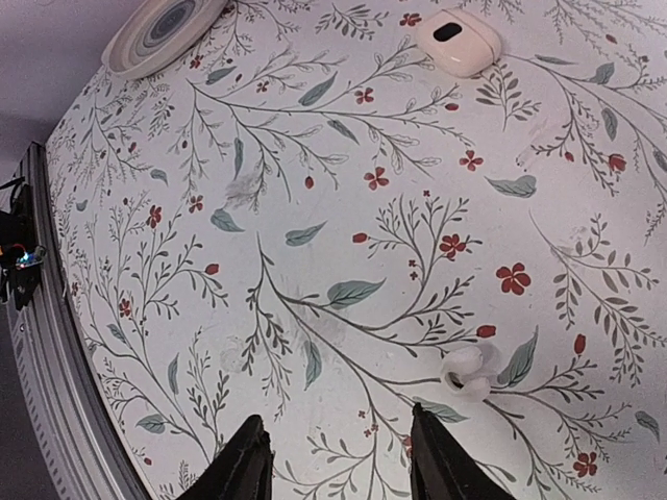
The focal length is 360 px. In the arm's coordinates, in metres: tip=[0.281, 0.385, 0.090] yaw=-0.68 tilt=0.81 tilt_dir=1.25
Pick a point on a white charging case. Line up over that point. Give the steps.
White charging case: pixel (464, 46)
Where the gripper would land: (394, 396)
Error right in the picture: about 0.064 m
Error up in the picture: about 0.187 m
Picture right, in the arm's axes = (cos(yaw), sin(yaw)) = (cos(-0.68), sin(-0.68)) = (0.778, -0.629)
Picture up, in the arm's axes = (-sin(yaw), cos(yaw)) = (0.629, 0.778)
Move = error right * picture right + error up * picture up = 0.064 * (0.778, -0.629) + 0.187 * (0.629, 0.778) = (0.167, 0.105) m
Target = tip + move = (0.281, 0.385) + (0.167, 0.105) = (0.448, 0.490) m
Distance to move = sqrt(0.167^2 + 0.105^2) = 0.197 m
Lined up already (within 0.02 m)? 0.197 >= 0.02, so no
